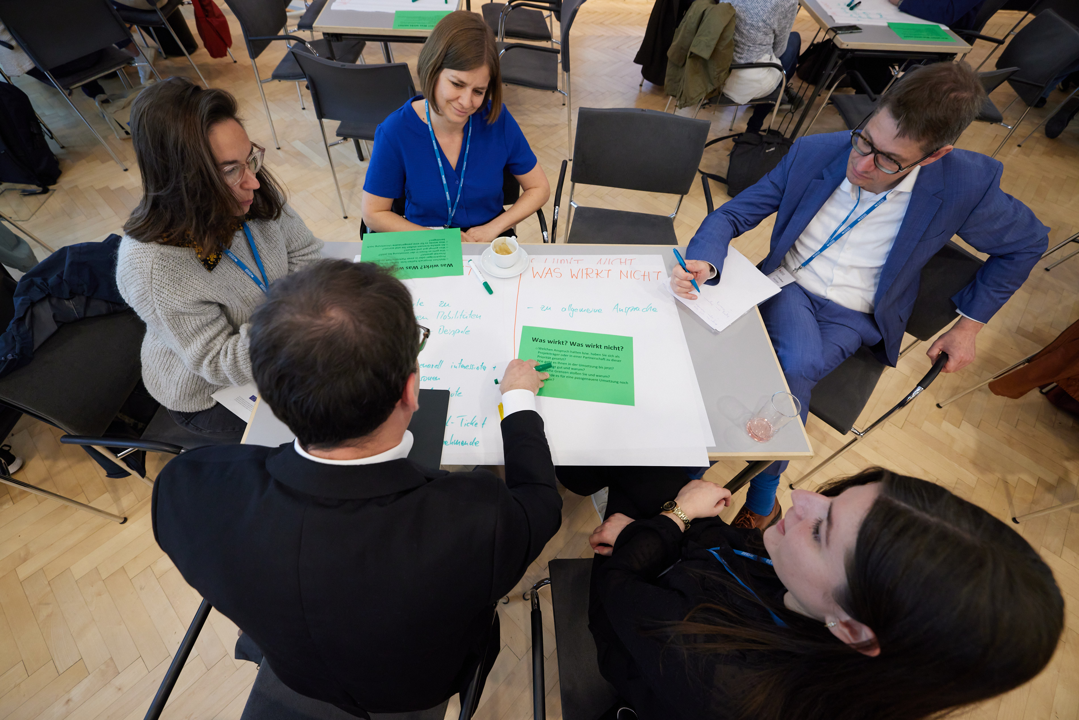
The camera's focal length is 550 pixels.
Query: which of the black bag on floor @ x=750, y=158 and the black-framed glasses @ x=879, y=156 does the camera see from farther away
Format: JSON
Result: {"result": "black bag on floor"}
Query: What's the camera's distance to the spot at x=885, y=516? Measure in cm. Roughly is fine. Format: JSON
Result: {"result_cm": 82}
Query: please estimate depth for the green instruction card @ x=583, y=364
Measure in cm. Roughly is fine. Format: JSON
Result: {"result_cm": 126}
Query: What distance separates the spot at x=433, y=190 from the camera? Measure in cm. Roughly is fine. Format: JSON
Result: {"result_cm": 174}
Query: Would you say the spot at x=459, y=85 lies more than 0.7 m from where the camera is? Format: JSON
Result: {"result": true}
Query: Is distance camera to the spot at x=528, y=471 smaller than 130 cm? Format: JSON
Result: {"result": true}
